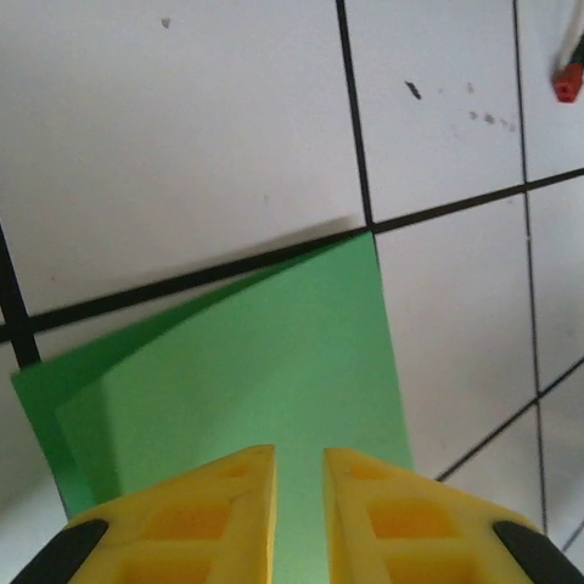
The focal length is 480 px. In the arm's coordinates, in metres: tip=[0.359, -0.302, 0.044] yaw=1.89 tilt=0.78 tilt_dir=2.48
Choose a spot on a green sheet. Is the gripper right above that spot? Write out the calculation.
Green sheet: pixel (286, 368)
Going straight down, the gripper lands at: (212, 426)
Gap right in the image ≈ 0.023 m
Gap up in the image ≈ 0.011 m
Image right, in the arm's axes = (cos(yaw), sin(yaw)) = (cos(1.89), sin(1.89)) = (-0.314, 0.949)
Image up, in the arm's axes = (-sin(yaw), cos(yaw)) = (-0.949, -0.314)
Move = gap right × image right + gap up × image up = 0.023 × (-0.314, 0.949) + 0.011 × (-0.949, -0.314) = (-0.018, 0.018) m
Target = tip + move = (0.359, -0.302) + (-0.018, 0.018) = (0.341, -0.284) m
Length of the move = √((-0.018)² + 0.018²) = 0.025 m
Lined up (within 0.02 m)? 0.025 ≥ 0.02, so no
